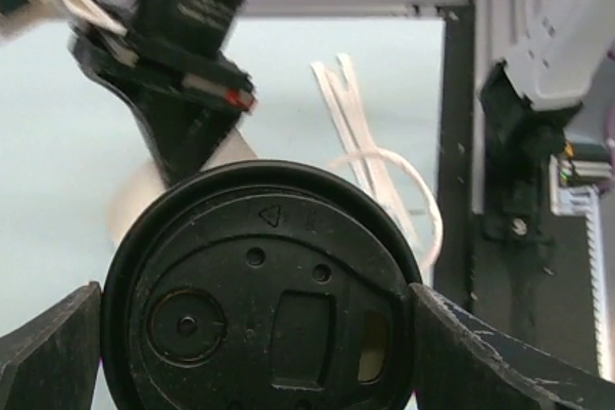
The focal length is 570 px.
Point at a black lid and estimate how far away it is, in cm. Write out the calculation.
Pixel: (262, 324)
Edge pixels: (103, 319), (412, 334)
Span in pixels = √((412 - 103)² + (334 - 319)²) = 309 px
Physical span ≈ 7.8 cm
Distance = focal length × physical span / span in pixels = 570 × 7.8 / 309 = 14.4 cm
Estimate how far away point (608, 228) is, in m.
0.60
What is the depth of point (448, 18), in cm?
77.8
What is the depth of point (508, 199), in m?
0.61
